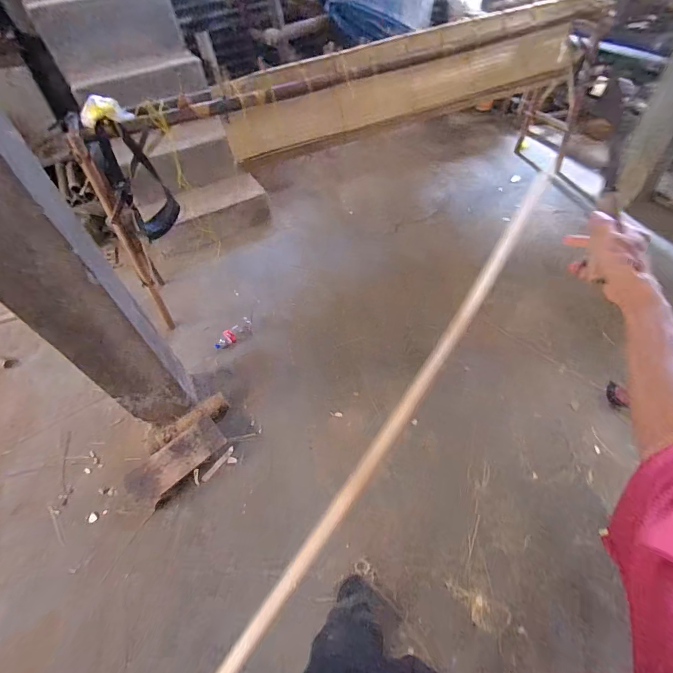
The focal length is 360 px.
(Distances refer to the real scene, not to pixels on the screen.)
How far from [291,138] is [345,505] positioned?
1653mm

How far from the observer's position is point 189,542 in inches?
47.87

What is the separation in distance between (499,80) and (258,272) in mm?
1641

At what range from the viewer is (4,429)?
144.8cm

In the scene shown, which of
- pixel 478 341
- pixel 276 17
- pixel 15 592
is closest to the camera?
pixel 15 592

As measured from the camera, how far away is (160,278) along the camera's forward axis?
6.337ft

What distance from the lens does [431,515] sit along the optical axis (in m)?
1.197

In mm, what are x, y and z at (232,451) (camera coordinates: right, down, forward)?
(-401, 443, 1390)

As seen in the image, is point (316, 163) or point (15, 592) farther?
point (316, 163)

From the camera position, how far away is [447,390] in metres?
1.520

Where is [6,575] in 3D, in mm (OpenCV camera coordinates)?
(-1040, 754, 1147)

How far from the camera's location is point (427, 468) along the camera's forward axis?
1.271m

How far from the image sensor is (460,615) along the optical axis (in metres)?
1.044

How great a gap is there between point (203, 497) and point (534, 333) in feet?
5.043

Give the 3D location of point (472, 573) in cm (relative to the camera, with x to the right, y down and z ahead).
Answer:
(41.4, 72.3, 109.8)

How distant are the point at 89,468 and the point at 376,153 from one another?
2.326 meters

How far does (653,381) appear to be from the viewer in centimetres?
32.6

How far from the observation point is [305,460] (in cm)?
137.1

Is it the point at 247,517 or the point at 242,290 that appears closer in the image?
the point at 247,517

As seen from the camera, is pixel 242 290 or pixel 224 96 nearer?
pixel 224 96

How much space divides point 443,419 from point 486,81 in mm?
1764

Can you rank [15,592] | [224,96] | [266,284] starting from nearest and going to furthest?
1. [15,592]
2. [224,96]
3. [266,284]

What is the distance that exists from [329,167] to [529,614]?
97.28 inches
